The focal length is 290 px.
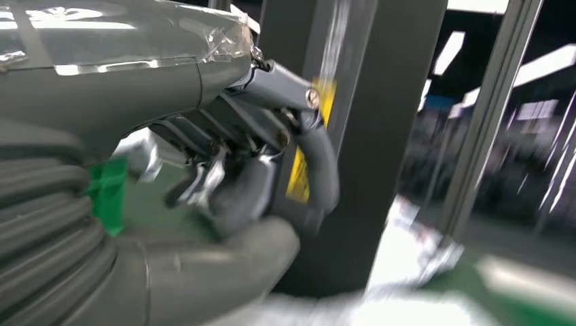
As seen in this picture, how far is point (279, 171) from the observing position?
0.271 meters

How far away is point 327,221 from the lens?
0.257 meters

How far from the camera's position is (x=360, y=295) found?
252 mm

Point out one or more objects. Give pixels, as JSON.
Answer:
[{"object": "post", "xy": [354, 136]}, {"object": "white parcel", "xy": [380, 309]}]
